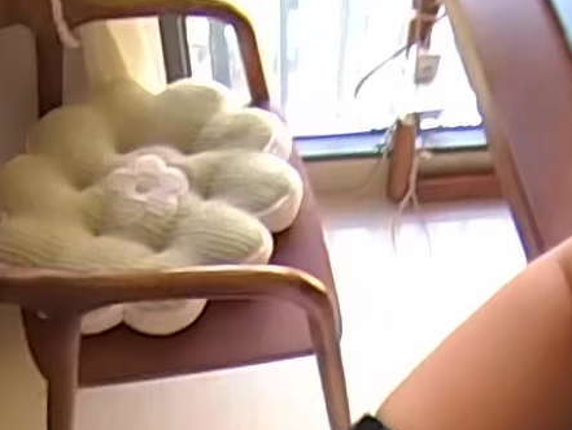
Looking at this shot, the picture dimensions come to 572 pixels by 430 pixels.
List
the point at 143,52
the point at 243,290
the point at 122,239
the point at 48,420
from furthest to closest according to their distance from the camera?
the point at 48,420
the point at 143,52
the point at 122,239
the point at 243,290

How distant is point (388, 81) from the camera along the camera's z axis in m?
1.506

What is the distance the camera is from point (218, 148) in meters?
1.243

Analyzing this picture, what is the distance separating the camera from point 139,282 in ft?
3.031

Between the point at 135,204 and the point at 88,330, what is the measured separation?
18.3 centimetres

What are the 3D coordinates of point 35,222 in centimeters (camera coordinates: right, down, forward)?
(-33.6, 1.1, 117.9)

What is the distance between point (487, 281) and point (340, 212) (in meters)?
0.457

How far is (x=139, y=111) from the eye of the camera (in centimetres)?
127.6

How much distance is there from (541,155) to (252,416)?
0.721m

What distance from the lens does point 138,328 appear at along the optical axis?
3.650 feet

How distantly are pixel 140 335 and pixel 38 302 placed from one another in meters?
0.214

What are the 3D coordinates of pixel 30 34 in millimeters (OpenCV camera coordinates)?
(-351, -248, 1213)

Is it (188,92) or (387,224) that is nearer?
(188,92)

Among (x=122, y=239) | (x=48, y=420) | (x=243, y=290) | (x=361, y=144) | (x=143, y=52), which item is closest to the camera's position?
(x=243, y=290)

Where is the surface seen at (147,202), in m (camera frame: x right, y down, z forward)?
(-0.188, -0.017, 1.181)

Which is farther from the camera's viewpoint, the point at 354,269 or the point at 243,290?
the point at 354,269

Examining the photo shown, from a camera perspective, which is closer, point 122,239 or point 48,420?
point 122,239

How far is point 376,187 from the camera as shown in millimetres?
1690

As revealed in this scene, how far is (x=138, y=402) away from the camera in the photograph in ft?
4.500

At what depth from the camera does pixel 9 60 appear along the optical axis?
1.284 meters

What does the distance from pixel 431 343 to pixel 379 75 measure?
784 mm

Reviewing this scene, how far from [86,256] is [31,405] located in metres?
0.373

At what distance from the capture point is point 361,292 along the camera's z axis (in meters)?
1.926
